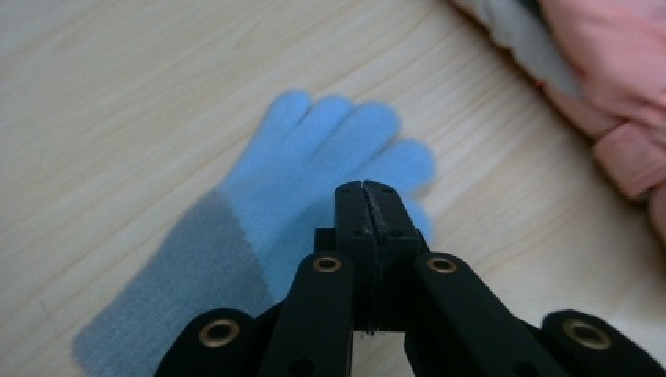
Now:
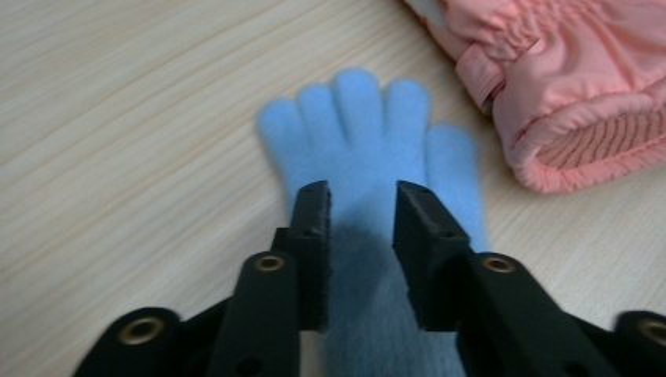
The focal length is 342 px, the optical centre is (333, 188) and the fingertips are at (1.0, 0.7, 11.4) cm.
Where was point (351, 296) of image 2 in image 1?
out of view
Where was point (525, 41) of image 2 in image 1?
out of view
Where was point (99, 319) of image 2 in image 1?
out of view
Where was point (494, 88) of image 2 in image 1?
[660, 181]
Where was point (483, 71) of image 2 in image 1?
[642, 158]
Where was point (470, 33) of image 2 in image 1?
[624, 110]
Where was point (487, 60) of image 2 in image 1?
[650, 145]
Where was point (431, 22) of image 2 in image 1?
[553, 87]
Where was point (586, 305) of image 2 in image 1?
out of view
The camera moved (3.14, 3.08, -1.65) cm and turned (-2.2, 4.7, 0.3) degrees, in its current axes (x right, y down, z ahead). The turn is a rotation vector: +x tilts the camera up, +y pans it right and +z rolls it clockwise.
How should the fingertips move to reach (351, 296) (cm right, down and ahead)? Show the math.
In image 1: out of view, so can't triangulate
Depth by eye ~ 10.2 cm
Right of the camera = (x - centre x) * depth / focal length = (351 - 333) * 10.2 / 342 = 0.5 cm
Down from the camera = (y - centre y) * depth / focal length = (296 - 188) * 10.2 / 342 = 3.2 cm
From the fingertips = (right, down, depth) - fingertips = (0.5, 3.2, 10.2) - (1.0, 0.7, 11.4) = (-0.5, 2.5, -1.2) cm
Between the fingers? no
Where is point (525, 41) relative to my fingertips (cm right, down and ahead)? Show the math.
In image 1: out of view, so can't triangulate
Depth by eye ~ 11.9 cm
Right of the camera = (x - centre x) * depth / focal length = (525 - 333) * 11.9 / 342 = 6.7 cm
Down from the camera = (y - centre y) * depth / focal length = (41 - 188) * 11.9 / 342 = -5.1 cm
From the fingertips = (right, down, depth) - fingertips = (6.7, -5.1, 11.9) - (1.0, 0.7, 11.4) = (5.7, -5.8, 0.5) cm
Between the fingers? no
